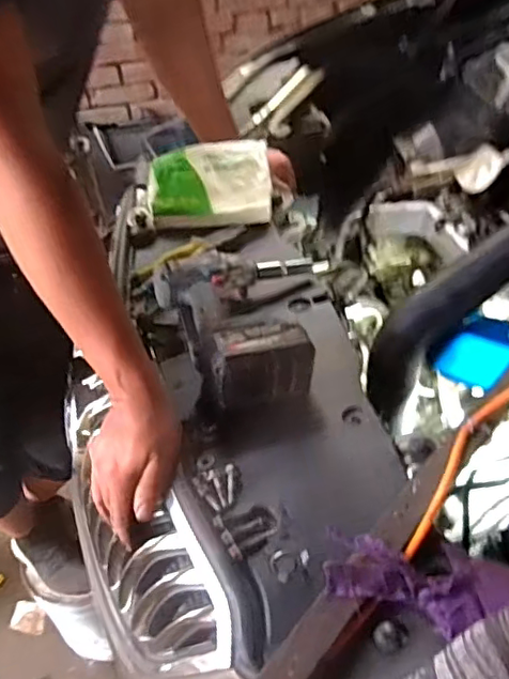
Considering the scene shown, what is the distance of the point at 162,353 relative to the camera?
2.632 feet

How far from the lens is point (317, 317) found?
81.7 centimetres

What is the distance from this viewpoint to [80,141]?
2.113m

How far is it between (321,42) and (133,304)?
0.796m

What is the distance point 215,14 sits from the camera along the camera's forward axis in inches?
94.69

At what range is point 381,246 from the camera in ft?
3.995

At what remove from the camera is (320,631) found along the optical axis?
0.472 m

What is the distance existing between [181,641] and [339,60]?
47.48 inches

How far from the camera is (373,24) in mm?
1427

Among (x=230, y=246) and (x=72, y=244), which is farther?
(x=230, y=246)

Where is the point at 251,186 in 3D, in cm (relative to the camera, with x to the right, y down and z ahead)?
(-0.6, -20.8, 96.9)

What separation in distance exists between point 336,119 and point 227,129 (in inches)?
18.73

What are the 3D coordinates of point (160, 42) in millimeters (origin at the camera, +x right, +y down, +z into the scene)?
(-129, -386, 945)

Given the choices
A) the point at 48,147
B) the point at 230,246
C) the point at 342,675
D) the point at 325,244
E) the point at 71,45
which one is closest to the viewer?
the point at 342,675

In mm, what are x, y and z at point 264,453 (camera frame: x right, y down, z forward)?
(10, 120, 633)

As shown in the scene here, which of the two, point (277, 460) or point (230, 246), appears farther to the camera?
point (230, 246)

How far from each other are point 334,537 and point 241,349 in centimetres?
21.4

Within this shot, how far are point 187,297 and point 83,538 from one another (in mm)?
378

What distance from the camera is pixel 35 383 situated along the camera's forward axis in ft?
3.124

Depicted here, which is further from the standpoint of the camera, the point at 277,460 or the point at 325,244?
the point at 325,244

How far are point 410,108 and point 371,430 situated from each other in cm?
98.1

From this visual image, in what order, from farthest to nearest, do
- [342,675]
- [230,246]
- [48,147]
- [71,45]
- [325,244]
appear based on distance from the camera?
[325,244] → [230,246] → [71,45] → [48,147] → [342,675]

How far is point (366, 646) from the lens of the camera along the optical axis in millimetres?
481
